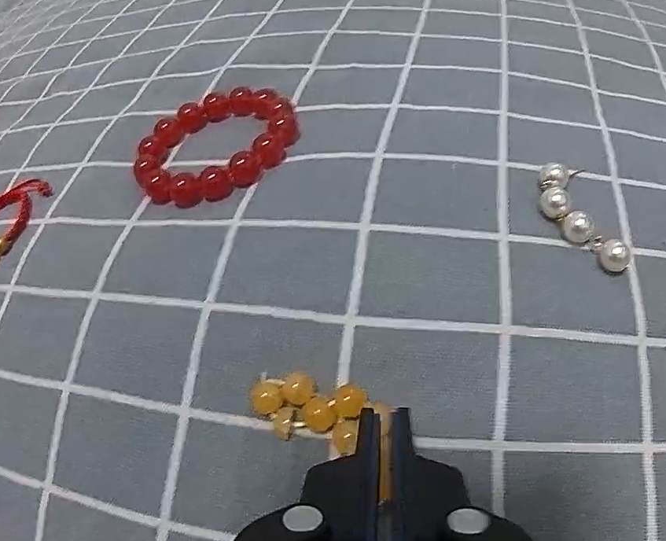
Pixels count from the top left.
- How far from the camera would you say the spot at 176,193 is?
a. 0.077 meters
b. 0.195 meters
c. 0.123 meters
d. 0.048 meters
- b
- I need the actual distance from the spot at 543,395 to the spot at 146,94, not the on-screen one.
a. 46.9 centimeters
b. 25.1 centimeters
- b
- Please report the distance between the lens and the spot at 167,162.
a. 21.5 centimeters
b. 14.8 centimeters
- a
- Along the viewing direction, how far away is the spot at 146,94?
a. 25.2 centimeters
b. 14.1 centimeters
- a
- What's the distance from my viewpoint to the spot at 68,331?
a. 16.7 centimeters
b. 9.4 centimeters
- a
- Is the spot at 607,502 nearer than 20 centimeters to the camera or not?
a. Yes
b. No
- a
